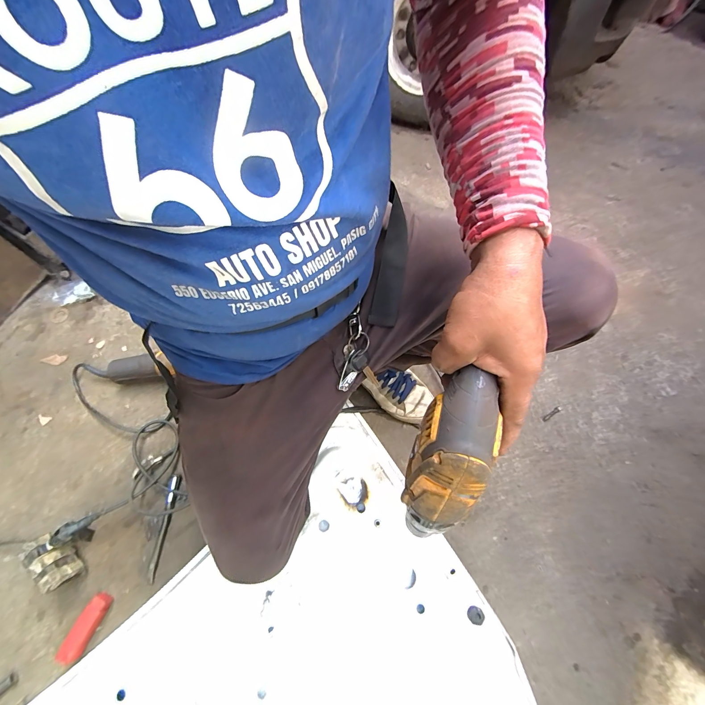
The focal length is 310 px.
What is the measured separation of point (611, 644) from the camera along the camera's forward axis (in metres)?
0.516

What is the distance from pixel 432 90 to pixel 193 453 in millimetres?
453

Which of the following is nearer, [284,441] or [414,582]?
[284,441]

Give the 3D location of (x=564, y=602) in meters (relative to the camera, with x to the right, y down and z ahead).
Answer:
(0.366, 0.433, 0.538)

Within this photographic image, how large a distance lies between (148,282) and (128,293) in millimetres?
38

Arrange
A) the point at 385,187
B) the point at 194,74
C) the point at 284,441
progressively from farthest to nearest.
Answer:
the point at 284,441 > the point at 385,187 > the point at 194,74

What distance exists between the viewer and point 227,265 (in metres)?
0.218

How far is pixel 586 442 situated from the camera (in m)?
0.655

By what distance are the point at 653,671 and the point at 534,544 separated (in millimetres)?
232

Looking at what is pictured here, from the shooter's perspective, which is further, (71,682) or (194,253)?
(71,682)

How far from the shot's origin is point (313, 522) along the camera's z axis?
56.0 centimetres

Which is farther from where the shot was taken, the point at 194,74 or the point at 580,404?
the point at 580,404

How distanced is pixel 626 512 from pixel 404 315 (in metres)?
0.619

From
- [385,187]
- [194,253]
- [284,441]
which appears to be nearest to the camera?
[194,253]

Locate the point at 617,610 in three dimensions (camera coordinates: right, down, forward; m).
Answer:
(0.455, 0.442, 0.533)

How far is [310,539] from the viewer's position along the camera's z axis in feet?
1.807

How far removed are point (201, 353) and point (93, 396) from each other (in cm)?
50.8

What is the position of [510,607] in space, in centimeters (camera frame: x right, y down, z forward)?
(27.2, 43.9, 53.5)

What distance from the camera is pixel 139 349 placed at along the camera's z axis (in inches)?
28.55

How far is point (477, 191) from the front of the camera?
22.4 cm

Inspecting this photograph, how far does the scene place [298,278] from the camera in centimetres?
24.7

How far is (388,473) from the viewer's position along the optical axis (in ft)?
1.955

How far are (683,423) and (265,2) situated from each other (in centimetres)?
98.2
